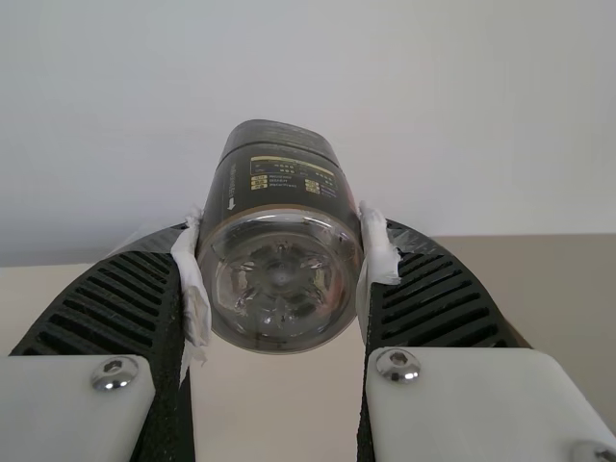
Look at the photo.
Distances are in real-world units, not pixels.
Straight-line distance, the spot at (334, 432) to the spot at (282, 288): 23.1 cm.
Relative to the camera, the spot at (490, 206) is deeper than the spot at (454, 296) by 51.7 cm.
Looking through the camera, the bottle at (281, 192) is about 11.1 cm away.
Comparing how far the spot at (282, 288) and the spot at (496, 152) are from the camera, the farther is the spot at (496, 152).
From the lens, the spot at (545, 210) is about 64.3 cm away.
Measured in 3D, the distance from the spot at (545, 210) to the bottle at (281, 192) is 67.5 cm.
